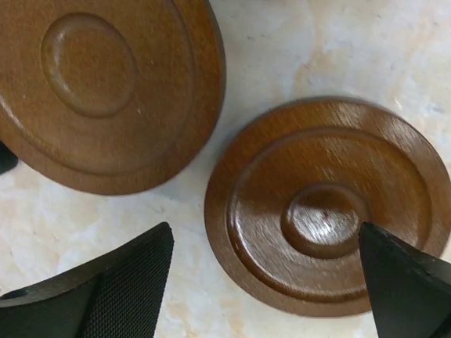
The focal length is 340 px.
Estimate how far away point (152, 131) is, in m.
0.14
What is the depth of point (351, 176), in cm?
14.4
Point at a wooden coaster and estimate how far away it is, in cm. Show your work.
Position in the image: (330, 166)
Endpoints: (231, 277), (418, 133)
Size in pixels = sqrt((418 - 231)^2 + (277 - 133)^2) = 236 px
Physical size ≈ 10.8 cm
Depth = focal length * physical size / size in pixels = 340 * 10.8 / 236 = 15.6 cm
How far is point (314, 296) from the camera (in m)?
0.17
